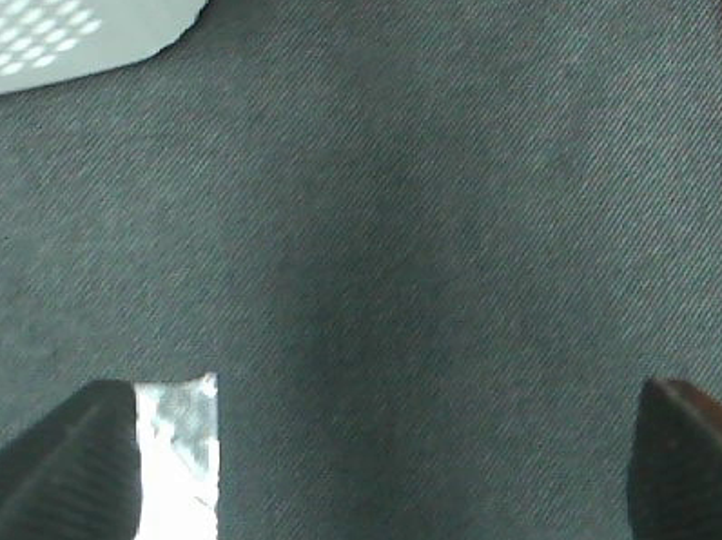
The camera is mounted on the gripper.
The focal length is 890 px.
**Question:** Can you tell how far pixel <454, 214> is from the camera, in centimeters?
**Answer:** approximately 32.2 cm

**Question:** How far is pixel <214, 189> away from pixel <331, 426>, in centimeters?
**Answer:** approximately 9.4 cm

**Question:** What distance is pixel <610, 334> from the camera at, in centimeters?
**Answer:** approximately 32.0 cm

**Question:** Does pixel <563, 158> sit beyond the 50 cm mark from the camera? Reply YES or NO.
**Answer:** NO

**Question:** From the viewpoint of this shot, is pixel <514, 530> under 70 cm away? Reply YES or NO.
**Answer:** YES

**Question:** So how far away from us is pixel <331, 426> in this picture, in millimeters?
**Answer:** approximately 317 mm

